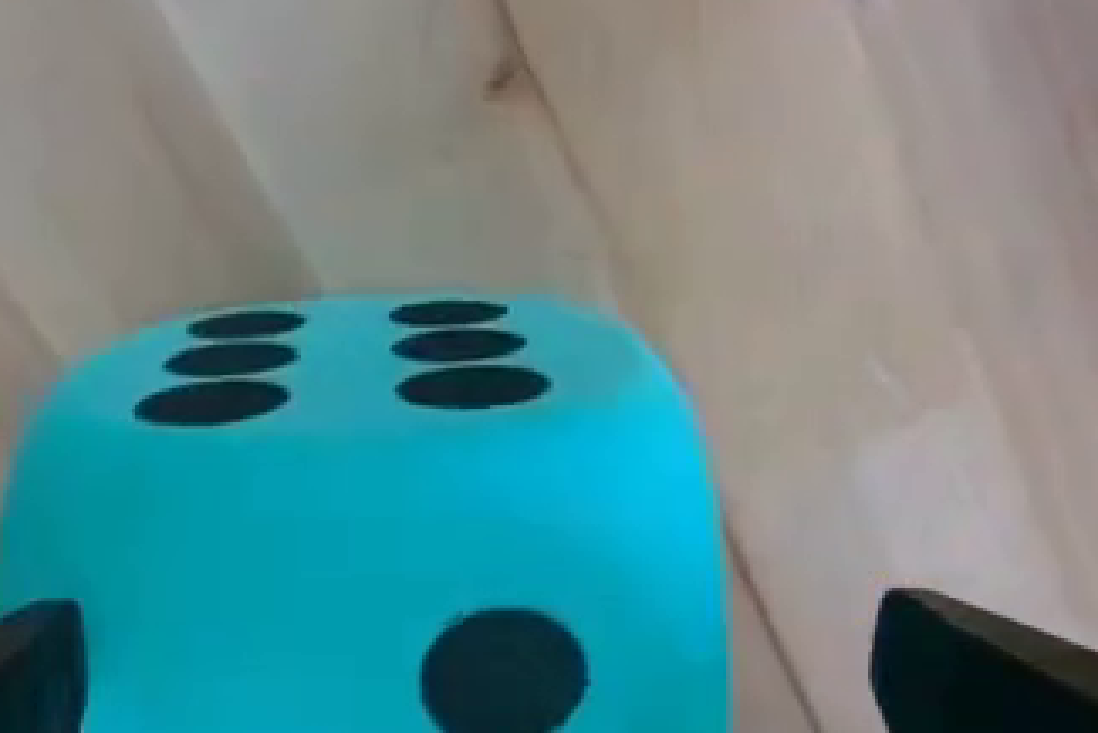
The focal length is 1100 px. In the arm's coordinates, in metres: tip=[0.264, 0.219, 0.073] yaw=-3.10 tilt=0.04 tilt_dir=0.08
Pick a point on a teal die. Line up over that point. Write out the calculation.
Teal die: at (356, 673)
Where the gripper would land: (507, 654)
Offset right in the picture ≈ -0.015 m
Offset up in the picture ≈ -0.002 m
Picture right, in the arm's axes = (cos(yaw), sin(yaw)) = (cos(-3.10), sin(-3.10)) = (-0.999, -0.042)
Picture up, in the arm's axes = (-sin(yaw), cos(yaw)) = (0.042, -0.999)
Move = offset right * picture right + offset up * picture up = -0.015 * (-0.999, -0.042) + (-0.002) * (0.042, -0.999) = (0.015, 0.003) m
Goal = tip + move = (0.264, 0.219) + (0.015, 0.003) = (0.279, 0.222) m
Distance to move = sqrt(0.015^2 + 0.003^2) = 0.015 m
Lined up already (within 0.02 m)? 0.015 < 0.02, so yes
